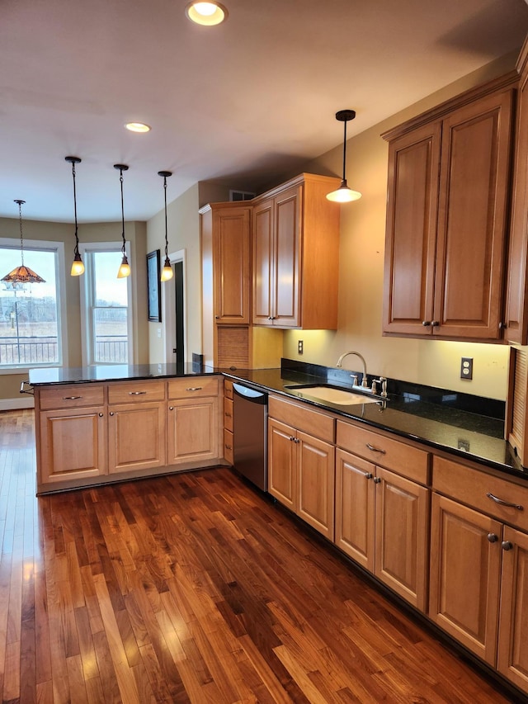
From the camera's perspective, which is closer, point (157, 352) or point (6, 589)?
point (6, 589)

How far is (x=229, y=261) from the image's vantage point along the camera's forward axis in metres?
4.18

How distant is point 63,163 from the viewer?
4.01 m

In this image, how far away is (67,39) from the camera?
6.92 ft

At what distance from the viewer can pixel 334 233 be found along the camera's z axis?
347cm

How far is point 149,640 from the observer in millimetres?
1971

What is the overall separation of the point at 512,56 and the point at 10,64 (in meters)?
2.54

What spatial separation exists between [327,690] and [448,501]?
33.6 inches

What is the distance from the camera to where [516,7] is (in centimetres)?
189

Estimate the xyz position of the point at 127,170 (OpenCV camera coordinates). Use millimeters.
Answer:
(-1280, -1702, 4230)

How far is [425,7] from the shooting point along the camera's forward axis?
1.89 m

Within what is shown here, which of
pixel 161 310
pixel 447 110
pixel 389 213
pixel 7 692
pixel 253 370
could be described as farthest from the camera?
pixel 161 310

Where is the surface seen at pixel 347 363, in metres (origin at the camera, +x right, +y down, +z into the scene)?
(0.64, 0.09, 3.45)

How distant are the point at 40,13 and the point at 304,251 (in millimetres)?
2035

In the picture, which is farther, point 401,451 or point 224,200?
point 224,200

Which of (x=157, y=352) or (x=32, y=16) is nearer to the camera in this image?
(x=32, y=16)

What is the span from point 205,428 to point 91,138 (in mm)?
2509

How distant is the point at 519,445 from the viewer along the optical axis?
65.6 inches

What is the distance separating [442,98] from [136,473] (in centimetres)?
352

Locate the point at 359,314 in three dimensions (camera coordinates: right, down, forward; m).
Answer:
(0.70, -0.28, 3.34)

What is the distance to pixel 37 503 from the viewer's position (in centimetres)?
338

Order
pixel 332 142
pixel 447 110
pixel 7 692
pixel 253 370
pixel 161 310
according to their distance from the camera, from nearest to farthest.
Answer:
pixel 7 692
pixel 447 110
pixel 332 142
pixel 253 370
pixel 161 310

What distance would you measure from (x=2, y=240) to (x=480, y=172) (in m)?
6.37
